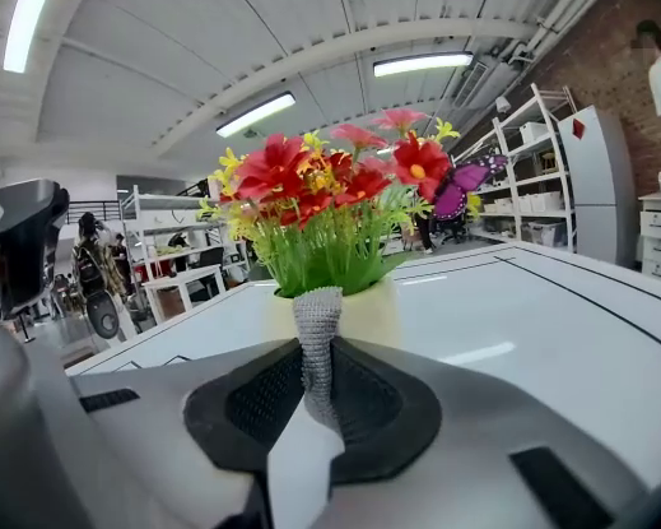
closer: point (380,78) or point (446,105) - Point (380,78)
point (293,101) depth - 1.85 m
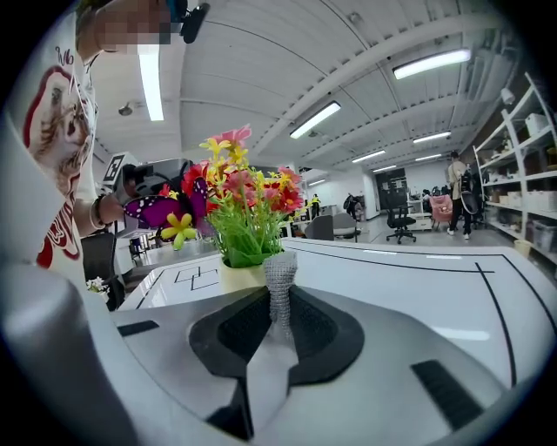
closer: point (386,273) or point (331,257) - Point (386,273)
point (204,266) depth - 0.37 m
